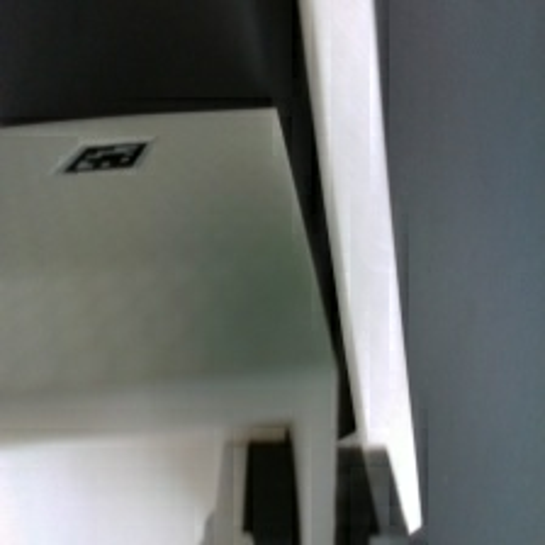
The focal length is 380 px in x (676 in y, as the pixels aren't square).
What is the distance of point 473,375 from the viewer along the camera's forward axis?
20.6cm

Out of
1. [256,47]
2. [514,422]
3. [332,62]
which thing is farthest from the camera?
[514,422]

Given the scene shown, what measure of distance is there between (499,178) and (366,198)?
0.269 feet

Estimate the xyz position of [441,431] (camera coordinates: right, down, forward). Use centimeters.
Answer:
(9.1, 5.1, 21.2)

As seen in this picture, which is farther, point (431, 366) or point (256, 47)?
point (431, 366)

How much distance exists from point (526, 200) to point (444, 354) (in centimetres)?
5.7

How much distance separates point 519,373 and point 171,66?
198 mm

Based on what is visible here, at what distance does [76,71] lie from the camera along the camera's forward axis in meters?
0.16

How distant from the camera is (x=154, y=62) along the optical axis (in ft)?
0.52

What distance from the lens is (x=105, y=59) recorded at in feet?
0.51

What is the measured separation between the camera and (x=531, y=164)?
0.605 ft

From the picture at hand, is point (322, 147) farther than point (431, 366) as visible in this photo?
No

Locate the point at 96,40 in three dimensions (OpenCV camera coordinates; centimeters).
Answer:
(-7.2, -5.1, 15.4)

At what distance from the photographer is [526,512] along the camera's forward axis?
23.1 centimetres

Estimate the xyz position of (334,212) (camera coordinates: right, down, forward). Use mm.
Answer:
(23, -12, 151)

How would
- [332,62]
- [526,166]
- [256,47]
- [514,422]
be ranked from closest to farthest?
[332,62] < [256,47] < [526,166] < [514,422]

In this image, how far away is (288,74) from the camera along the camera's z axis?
16.5 centimetres

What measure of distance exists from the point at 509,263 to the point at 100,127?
195 millimetres

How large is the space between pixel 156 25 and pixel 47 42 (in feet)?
0.14

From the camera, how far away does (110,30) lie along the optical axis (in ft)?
0.51

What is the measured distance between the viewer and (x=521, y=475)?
224mm

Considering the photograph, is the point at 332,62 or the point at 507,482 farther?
the point at 507,482

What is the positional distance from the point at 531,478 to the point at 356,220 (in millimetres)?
163
